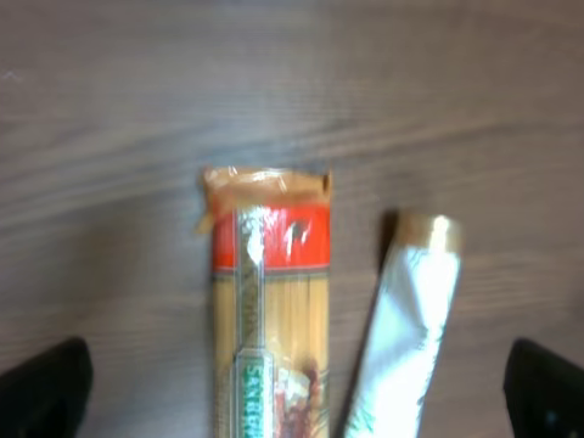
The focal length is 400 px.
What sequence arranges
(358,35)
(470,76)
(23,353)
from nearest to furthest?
(23,353)
(358,35)
(470,76)

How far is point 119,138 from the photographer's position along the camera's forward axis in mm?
268

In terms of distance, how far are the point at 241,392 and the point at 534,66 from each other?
38.3cm

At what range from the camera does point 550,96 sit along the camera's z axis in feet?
1.22

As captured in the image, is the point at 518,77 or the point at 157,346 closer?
the point at 157,346

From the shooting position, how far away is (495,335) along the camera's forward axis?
14.09 inches

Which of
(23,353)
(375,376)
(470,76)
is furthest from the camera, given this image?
(470,76)

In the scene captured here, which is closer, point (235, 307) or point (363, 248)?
point (235, 307)

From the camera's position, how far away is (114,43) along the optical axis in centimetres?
26.6

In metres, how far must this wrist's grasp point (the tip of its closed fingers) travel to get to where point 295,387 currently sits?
0.19

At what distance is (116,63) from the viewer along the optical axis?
0.27m

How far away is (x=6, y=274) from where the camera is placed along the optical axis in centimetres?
24.9

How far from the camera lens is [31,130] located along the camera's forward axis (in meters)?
0.25

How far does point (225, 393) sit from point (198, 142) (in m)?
0.17

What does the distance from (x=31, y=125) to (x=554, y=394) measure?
0.973 feet

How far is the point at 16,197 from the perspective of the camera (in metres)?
0.25

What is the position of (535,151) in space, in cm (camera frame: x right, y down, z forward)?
(22.9, -6.3, 36.8)

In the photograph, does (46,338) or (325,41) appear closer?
(46,338)

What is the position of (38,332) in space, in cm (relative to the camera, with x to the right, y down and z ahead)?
(-16.5, 7.4, 25.5)

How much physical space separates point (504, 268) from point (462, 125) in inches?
5.31

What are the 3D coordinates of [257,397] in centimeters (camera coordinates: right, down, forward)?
(-2.3, 11.8, 26.1)

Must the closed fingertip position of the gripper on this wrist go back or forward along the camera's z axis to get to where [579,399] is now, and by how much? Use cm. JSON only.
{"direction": "back", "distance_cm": 2.7}

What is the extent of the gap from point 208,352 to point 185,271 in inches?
2.41

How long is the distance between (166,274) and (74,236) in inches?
2.52

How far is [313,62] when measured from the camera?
0.31 metres

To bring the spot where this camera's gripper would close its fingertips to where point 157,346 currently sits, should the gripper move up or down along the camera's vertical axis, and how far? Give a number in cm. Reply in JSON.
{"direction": "down", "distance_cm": 5.5}

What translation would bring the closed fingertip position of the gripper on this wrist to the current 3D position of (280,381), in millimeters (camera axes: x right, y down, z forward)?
(-7, 75, 169)
